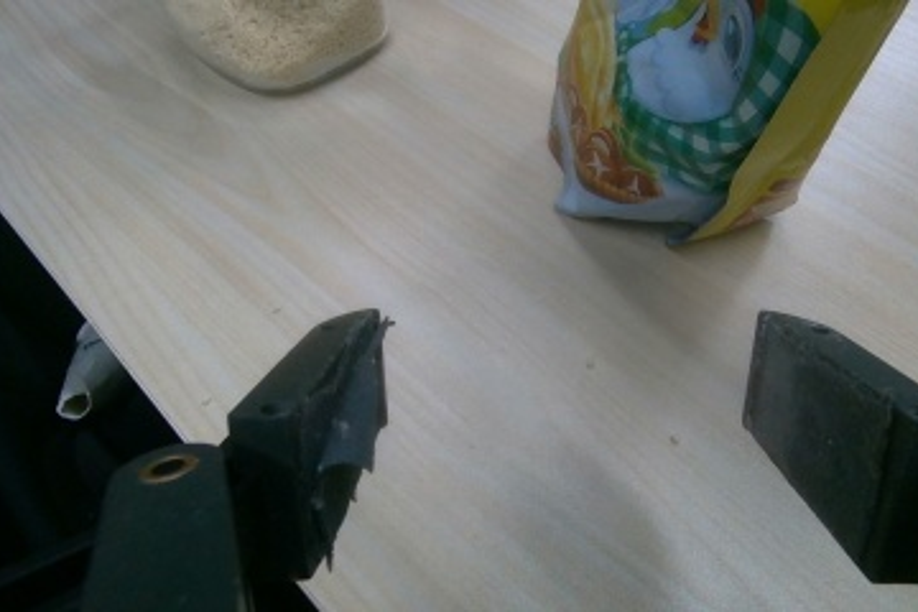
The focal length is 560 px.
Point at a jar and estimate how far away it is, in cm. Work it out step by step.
Location: (274, 44)
Edges: (189, 45), (376, 45)
Size in the image = 376 - 189 = 187 px
Real size ≈ 7.1 cm
Distance = focal length * real size / size in the image = 560 * 7.1 / 187 = 21.3 cm
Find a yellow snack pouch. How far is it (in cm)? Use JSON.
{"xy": [707, 82], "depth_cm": 12.6}
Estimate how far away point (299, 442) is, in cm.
5.7
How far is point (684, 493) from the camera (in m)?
0.137
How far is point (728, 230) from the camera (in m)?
0.174
